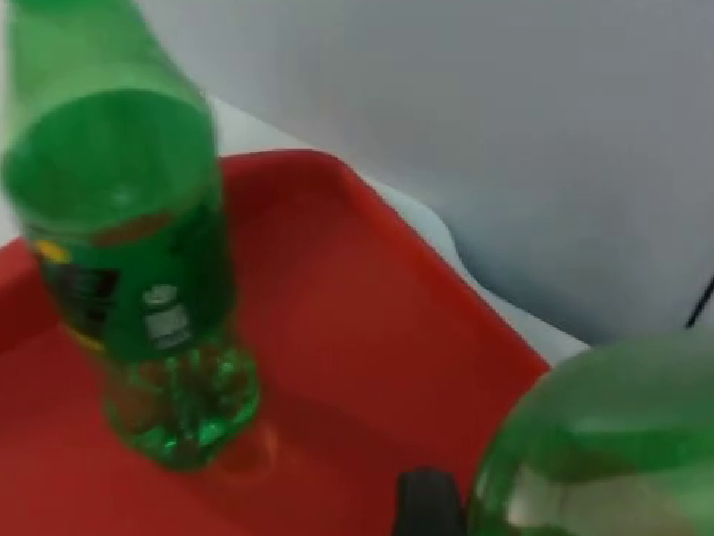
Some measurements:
Query: Not the pixel distance, the real one: how far is the spot at pixel x=161, y=318 from the spot at pixel x=470, y=158 (centimetres)? Digits only.
Result: 19.1
Query: How far back from the lens is the spot at pixel x=419, y=445 (centimetres)? Digits only.
Result: 36.4
Query: What's the range from the camera to the spot at pixel x=136, y=84 (centimetres)? Digits only.
Result: 21.8
Query: What's the depth to the spot at pixel x=128, y=396 (centimetres)? Digits only.
Result: 31.2
Query: The spot at pixel x=381, y=333 vs the spot at pixel x=161, y=318: is the first one farther from the camera? Reply YES or NO.
Result: YES.
Query: From this vantage point, how far off is the spot at pixel x=486, y=167 (centimetres)? Digits only.
Result: 40.6
Query: If I drew a straight line from the spot at pixel x=419, y=445 to the spot at pixel x=136, y=84, how long would it be (centimetres)? Digits only.
Result: 20.3
Query: What is the distance between the camera and the spot at pixel x=470, y=158 (centimetres)? Digits only.
Result: 40.8
